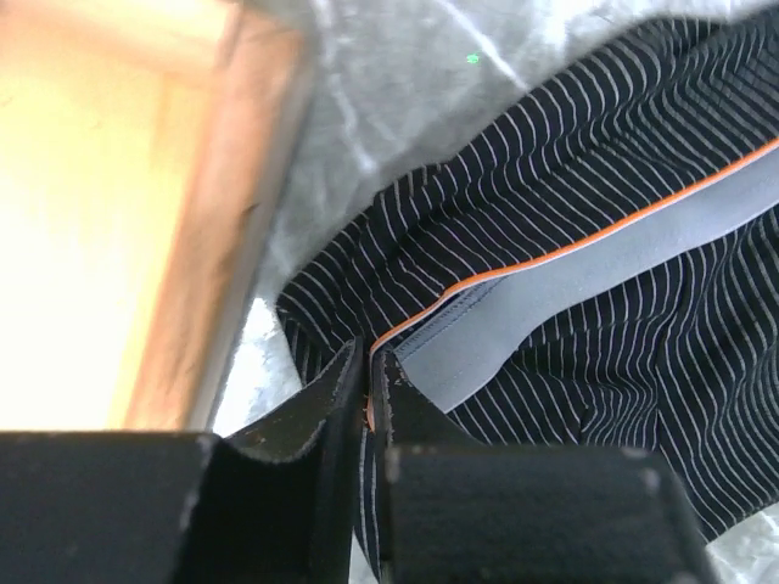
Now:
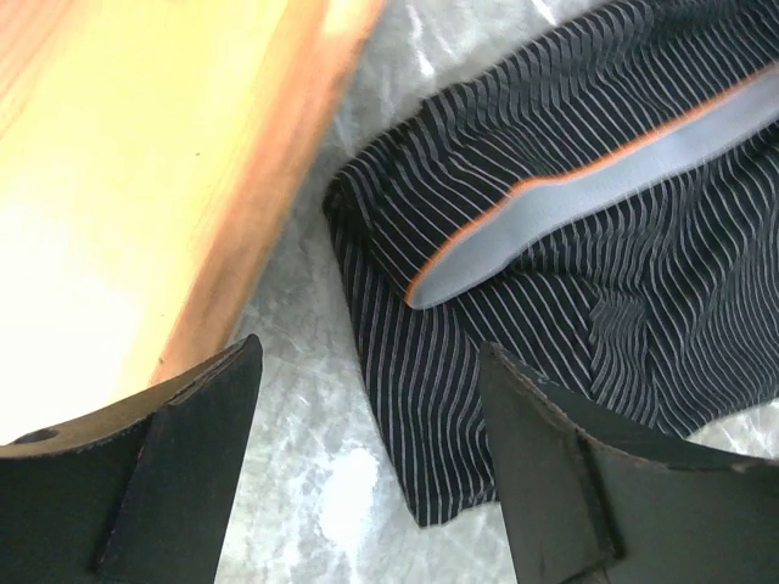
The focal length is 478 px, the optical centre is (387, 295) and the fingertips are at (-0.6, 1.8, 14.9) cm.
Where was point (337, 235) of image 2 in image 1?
[294, 342]
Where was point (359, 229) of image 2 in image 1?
[315, 340]
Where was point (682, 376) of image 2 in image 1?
[699, 472]
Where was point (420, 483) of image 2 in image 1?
out of view
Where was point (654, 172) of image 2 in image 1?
[671, 244]
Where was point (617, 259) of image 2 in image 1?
[625, 343]
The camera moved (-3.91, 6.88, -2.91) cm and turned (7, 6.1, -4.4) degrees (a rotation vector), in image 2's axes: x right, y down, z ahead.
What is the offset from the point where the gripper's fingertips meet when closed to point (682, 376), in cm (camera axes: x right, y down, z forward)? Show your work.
In image 1: (699, 472)
Lens distortion: small
Corrected for the turn = (699, 472) rotated by (-7, -6.1, 4.4) degrees = (630, 551)
Parallax in y = 551 - 376 = 175 px
Pixels from centre = 551 - 295 = 256 px
Depth = (focal length * move down - pixels from centre * move ahead) / parallax = (478 * 6.88 - 256 * (-2.91)) / 175 = (3288.64 - (-744.96)) / 175 = 4033.6 / 175 = 23.0 cm
Right of the camera: about 14.3 cm
Down from the camera: about 4.0 cm
From the fingertips = (right, down, depth) - fingertips = (14.3, 4.0, 23.0) - (-0.6, 1.8, 14.9) = (14.9, 2.2, 8.1) cm
Between the fingers? no
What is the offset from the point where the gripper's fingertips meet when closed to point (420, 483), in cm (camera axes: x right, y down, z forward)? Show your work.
In image 1: out of view, so can't triangulate
Depth: about 21.1 cm
Right of the camera = (x - centre x) * depth / focal length = (420 - 387) * 21.1 / 478 = 1.5 cm
Down from the camera = (y - centre y) * depth / focal length = (483 - 295) * 21.1 / 478 = 8.3 cm
From the fingertips = (right, down, depth) - fingertips = (1.5, 8.3, 21.1) - (-0.6, 1.8, 14.9) = (2.1, 6.5, 6.2) cm
Between the fingers? no
